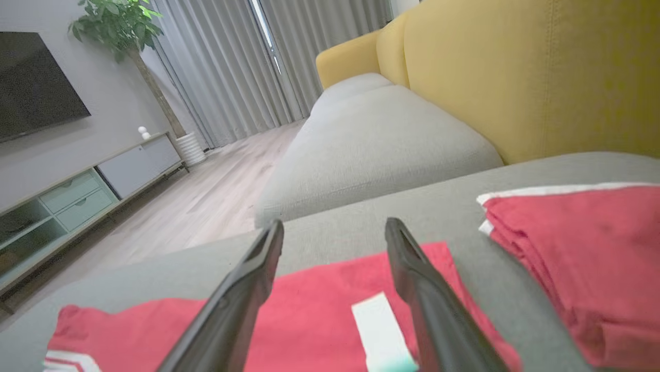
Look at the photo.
- Tell me how far into the scene the garment near (x=320, y=314) sits, measured from the camera. (Unit: inches) Leave out the unit.
= 7.8
- When you look at this photo, can you tell me which of the two, the spot at (x=144, y=20) or the spot at (x=399, y=188), is positioned farther away from the camera that took it?
= spot at (x=144, y=20)
- Report the depth value at the spot at (x=531, y=112). (Unit: inches) Leave out the unit.
= 16.7
